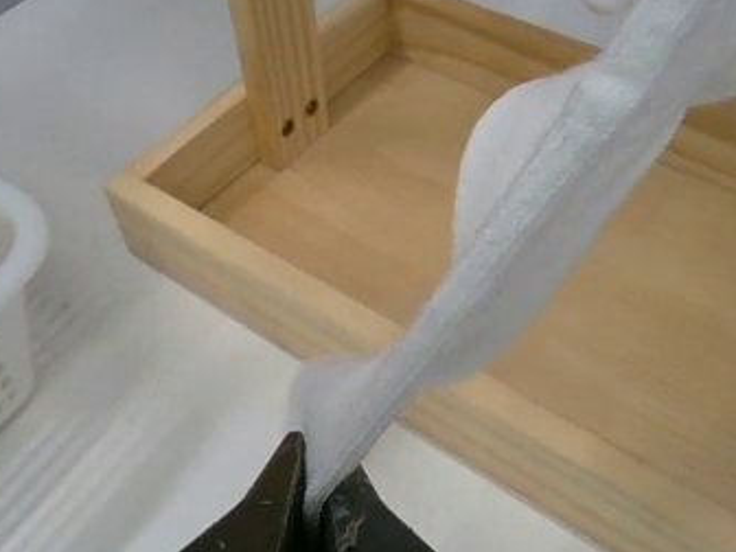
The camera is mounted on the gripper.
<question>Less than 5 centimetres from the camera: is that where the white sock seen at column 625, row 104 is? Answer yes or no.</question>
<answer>No</answer>
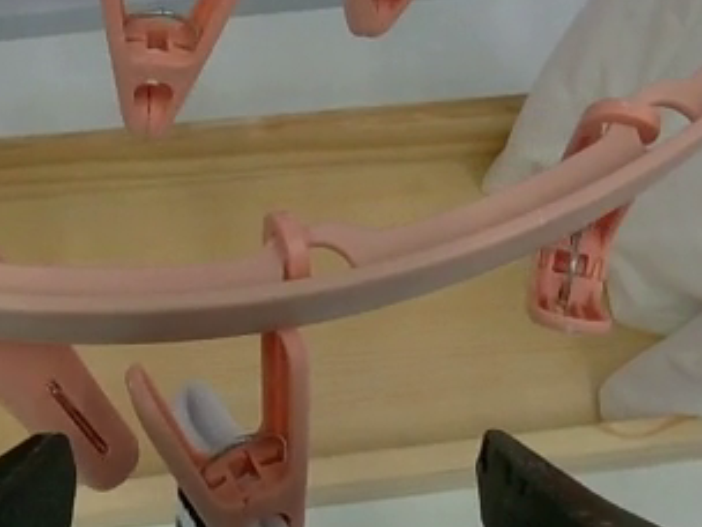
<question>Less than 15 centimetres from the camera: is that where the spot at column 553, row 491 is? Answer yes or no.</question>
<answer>Yes</answer>
